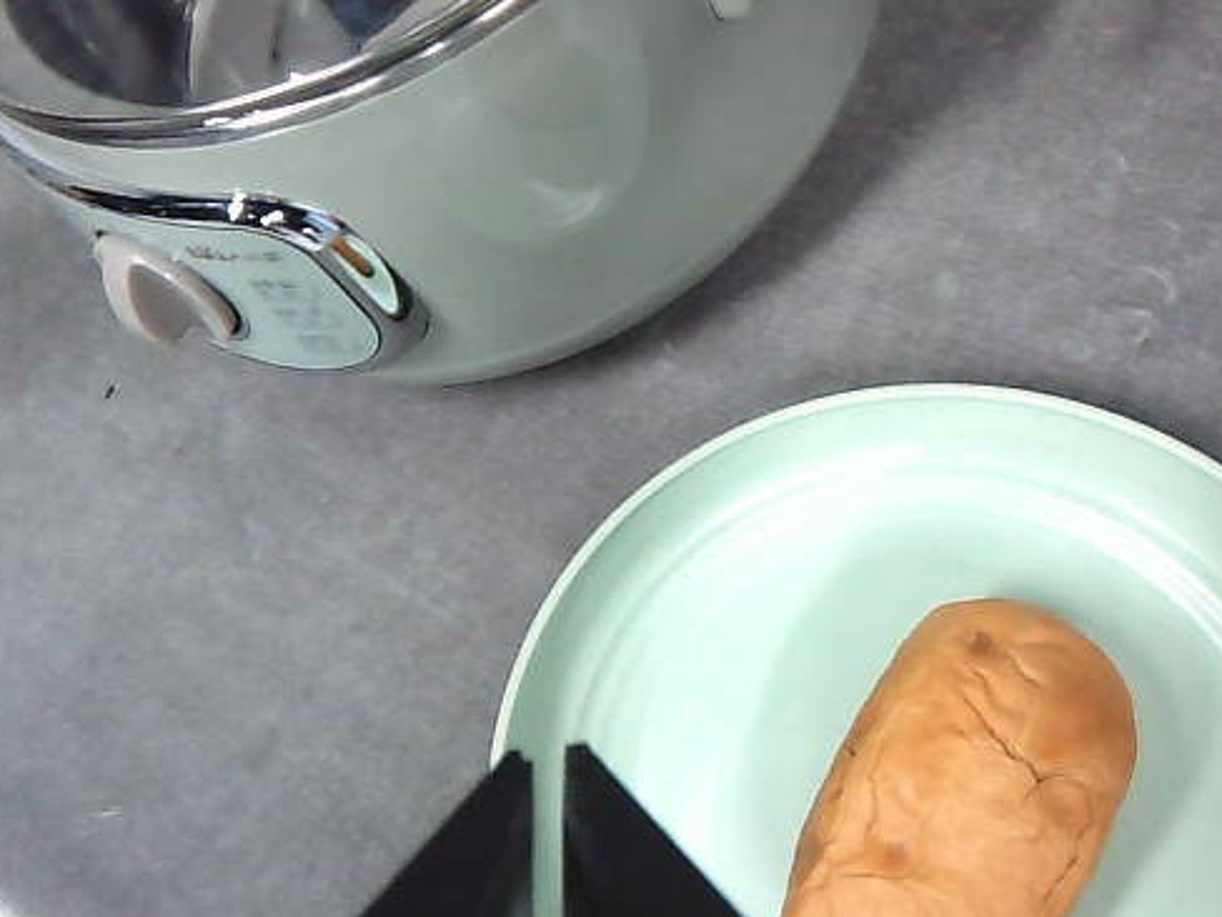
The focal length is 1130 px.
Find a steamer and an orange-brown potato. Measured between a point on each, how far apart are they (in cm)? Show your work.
Steamer: pixel (549, 169), depth ≈ 25.3 cm
Orange-brown potato: pixel (967, 810), depth ≈ 21.7 cm
Gap across the image ≈ 15.6 cm
Depth gap = 25.3 - 21.7 = 3.6 cm
Distance = √(gap across the image² + depth gap²) = √(15.6² + 3.6²) = 16.0 cm
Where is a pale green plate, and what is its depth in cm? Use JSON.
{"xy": [724, 622], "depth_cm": 29.6}
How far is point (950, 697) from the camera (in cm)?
22.6
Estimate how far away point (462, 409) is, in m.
0.35
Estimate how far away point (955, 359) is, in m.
0.31
